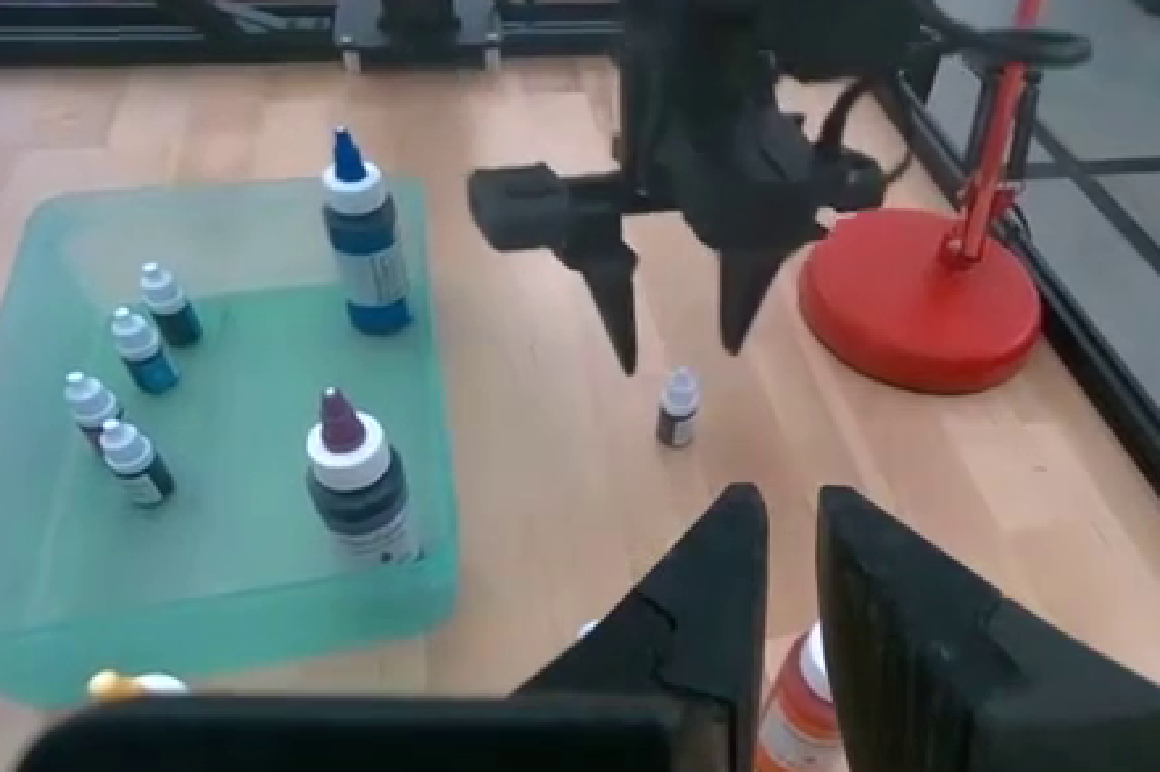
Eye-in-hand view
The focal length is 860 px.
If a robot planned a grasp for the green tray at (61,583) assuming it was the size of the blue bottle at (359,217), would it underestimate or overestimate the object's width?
underestimate
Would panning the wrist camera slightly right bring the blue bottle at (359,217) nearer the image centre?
no
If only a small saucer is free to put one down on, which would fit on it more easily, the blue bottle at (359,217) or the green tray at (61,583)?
the blue bottle
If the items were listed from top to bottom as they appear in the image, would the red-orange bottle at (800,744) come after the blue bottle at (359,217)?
yes
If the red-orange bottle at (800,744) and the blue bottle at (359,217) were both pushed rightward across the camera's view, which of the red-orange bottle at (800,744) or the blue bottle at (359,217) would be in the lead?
the red-orange bottle
